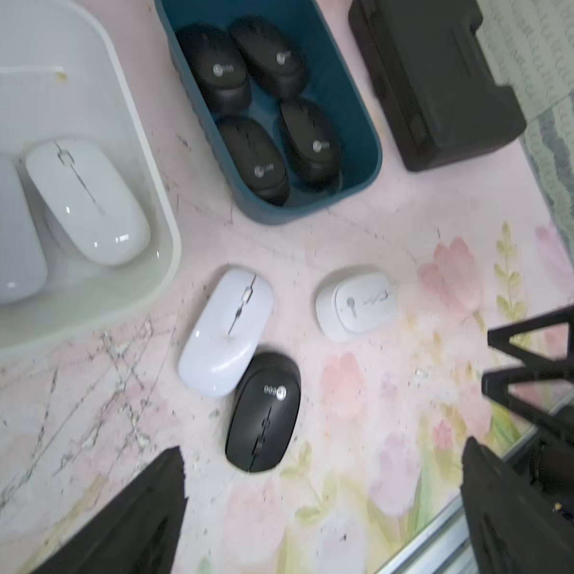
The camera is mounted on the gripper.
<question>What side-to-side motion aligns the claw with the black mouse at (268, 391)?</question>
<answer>49 mm to the left.</answer>
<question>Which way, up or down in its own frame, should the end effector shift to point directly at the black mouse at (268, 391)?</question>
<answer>Down.</answer>
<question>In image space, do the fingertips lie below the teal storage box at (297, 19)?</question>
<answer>Yes.</answer>
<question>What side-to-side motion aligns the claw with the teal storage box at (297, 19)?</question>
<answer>30 mm to the left.</answer>
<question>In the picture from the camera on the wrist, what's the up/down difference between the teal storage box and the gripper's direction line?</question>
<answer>171 mm up.</answer>
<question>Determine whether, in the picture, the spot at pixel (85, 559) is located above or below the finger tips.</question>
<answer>Below.</answer>
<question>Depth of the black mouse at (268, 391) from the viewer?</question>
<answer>287 mm.</answer>
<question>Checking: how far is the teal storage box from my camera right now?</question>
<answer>369 mm.</answer>
